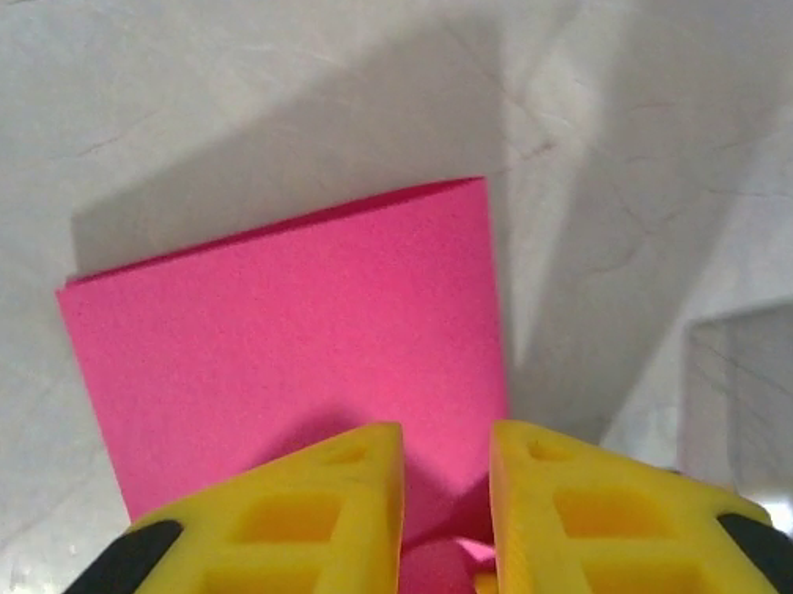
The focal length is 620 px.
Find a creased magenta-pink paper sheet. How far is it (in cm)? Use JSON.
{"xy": [232, 352], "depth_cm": 13.1}
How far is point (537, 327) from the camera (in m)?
0.186
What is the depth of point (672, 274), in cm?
22.4
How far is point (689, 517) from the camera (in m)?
0.063
